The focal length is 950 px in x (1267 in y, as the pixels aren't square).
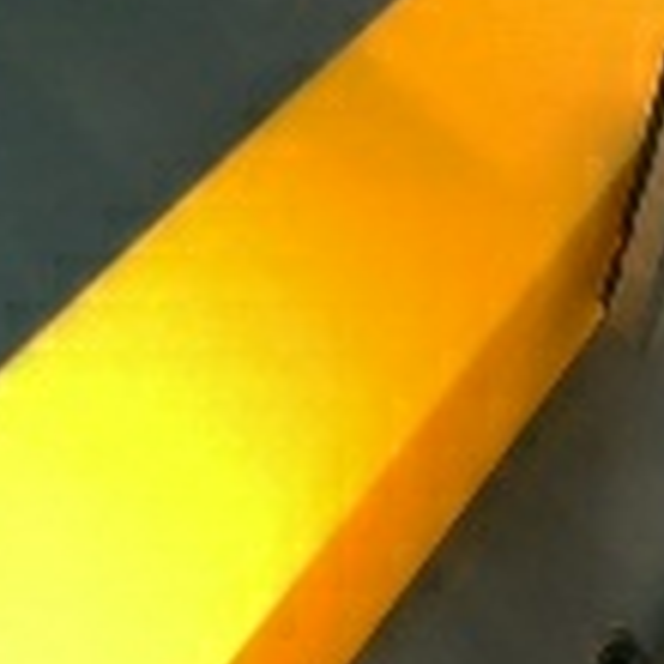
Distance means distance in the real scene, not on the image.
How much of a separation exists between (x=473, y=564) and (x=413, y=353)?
0.126 feet

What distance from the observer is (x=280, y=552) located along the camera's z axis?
0.320 ft

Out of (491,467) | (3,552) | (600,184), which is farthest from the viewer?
(491,467)

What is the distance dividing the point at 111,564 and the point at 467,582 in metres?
0.057

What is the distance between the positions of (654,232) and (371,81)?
0.132 feet

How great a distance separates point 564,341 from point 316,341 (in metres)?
0.046

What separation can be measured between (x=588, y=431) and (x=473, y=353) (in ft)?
0.148

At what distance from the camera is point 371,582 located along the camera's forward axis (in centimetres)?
11.8

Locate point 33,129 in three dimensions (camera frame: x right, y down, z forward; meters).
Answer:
(-0.054, -0.027, 0.171)

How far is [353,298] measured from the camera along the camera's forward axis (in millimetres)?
111

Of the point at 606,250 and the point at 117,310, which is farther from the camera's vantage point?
the point at 606,250

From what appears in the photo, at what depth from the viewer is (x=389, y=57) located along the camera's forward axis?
0.128 meters

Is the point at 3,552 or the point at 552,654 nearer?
the point at 3,552

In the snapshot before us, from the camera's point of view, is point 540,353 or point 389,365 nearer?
point 389,365

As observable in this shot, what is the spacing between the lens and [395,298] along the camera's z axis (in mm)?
111

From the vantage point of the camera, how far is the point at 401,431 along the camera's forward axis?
103mm

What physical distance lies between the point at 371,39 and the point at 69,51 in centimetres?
7.5

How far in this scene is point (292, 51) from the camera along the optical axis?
0.591ft

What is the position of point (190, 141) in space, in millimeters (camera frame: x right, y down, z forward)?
(-25, -26, 170)

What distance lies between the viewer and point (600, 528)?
0.455 feet

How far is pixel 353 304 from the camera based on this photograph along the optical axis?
0.363ft

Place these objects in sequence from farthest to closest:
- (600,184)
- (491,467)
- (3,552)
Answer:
(491,467)
(600,184)
(3,552)

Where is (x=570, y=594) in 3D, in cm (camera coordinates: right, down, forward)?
(3.4, 2.8, 13.4)
